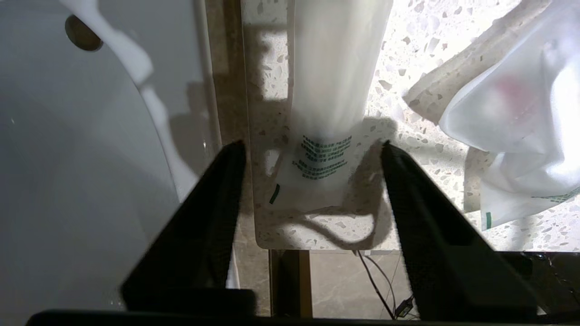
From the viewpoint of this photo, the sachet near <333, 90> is 10.8 centimetres away.
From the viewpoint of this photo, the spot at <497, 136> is 10.6 centimetres away.
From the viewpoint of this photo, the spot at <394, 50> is 10.9 centimetres away.
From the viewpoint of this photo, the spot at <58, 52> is 63.5 centimetres away.
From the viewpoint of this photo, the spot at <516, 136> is 10.6 centimetres away.
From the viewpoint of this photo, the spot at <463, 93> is 10.1 centimetres away.
